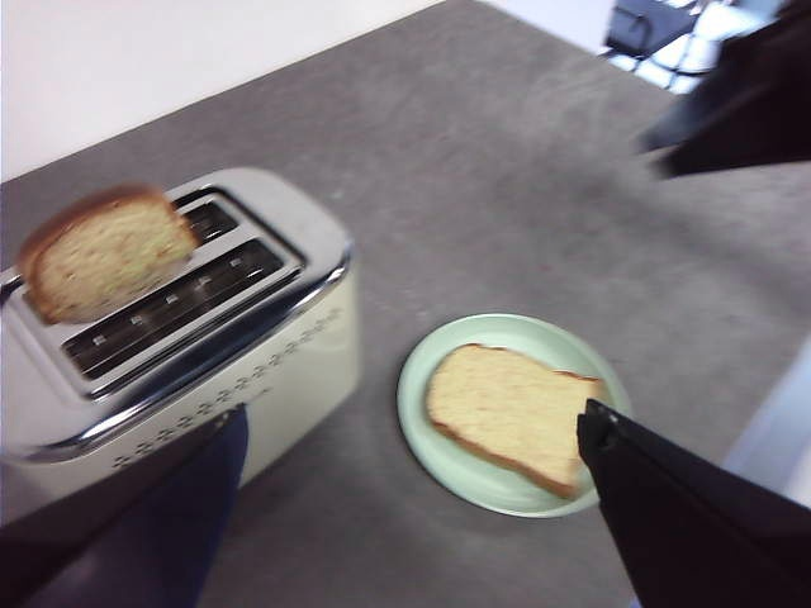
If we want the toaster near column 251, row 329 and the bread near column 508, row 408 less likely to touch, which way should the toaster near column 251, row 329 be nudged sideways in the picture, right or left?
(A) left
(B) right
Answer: A
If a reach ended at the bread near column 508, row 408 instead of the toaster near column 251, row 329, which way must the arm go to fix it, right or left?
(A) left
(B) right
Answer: A
